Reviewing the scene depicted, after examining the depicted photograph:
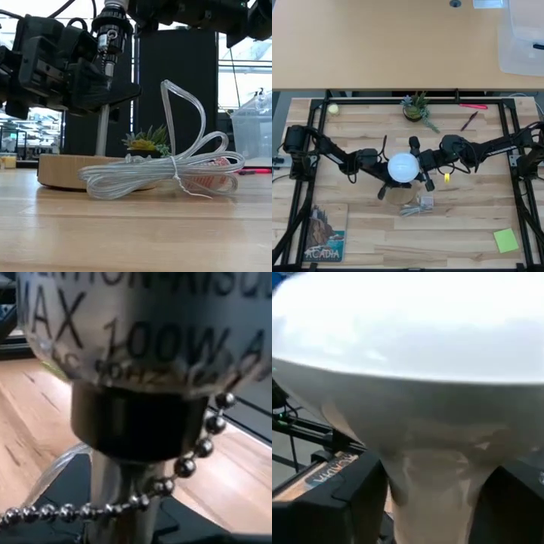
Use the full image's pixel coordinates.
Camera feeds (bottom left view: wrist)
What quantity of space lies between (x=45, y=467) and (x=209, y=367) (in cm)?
23.1

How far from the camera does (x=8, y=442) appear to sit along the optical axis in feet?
0.921

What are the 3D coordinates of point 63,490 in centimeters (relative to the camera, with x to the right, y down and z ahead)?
(-1.7, 1.9, 7.4)

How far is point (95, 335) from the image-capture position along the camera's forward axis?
0.177 feet

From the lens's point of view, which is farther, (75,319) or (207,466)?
(207,466)

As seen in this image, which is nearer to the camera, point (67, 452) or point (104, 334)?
point (104, 334)

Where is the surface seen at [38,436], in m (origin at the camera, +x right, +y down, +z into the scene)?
(-0.090, 0.026, 0.299)

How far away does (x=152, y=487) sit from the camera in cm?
6.2

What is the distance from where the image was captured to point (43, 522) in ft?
0.194

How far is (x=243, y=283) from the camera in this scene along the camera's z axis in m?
0.054

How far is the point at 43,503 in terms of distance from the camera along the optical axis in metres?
0.067

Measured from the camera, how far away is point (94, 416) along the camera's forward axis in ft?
0.200

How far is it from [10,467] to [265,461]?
23.0 centimetres

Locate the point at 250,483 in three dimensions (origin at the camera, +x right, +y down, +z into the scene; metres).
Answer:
(0.091, 0.062, 0.296)

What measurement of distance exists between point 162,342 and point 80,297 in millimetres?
15

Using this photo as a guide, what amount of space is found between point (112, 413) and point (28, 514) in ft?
0.082

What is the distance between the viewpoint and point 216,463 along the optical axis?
1.027 ft

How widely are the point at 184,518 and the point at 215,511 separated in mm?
203

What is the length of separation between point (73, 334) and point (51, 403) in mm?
317

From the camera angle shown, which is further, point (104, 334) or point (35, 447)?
point (35, 447)

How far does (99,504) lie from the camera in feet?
0.206
